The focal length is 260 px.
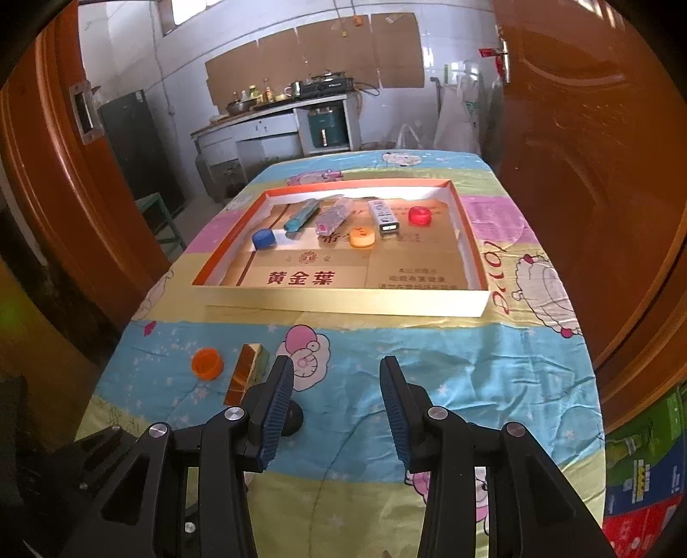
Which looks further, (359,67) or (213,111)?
(213,111)

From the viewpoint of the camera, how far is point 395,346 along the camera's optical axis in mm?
210

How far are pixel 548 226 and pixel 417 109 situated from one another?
1.565m

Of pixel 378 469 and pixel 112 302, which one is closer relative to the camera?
pixel 378 469

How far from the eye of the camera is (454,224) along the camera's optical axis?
1.004ft

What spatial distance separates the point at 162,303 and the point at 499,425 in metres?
0.392

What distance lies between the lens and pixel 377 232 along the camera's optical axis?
0.315 m

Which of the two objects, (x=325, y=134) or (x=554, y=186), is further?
(x=325, y=134)

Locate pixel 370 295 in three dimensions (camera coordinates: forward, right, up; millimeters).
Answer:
(217, 26, -1)

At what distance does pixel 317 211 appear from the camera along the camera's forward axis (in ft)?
1.248

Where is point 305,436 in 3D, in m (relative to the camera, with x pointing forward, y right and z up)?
(0.171, -0.024, -0.102)

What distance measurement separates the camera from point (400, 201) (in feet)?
1.206

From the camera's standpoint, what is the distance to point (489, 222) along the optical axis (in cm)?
30.7

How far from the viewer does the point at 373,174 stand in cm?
46.2

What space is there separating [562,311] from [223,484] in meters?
0.294

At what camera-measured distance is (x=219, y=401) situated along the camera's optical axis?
200 millimetres

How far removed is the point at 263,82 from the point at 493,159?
1.825 meters

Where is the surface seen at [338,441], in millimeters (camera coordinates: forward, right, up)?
(164, 0, -103)

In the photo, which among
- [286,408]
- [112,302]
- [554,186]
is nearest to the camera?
[286,408]

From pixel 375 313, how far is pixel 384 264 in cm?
6.7

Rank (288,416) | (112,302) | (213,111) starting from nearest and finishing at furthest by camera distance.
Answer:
(288,416) → (112,302) → (213,111)

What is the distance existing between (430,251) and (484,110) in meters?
1.470

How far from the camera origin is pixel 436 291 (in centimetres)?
19.9
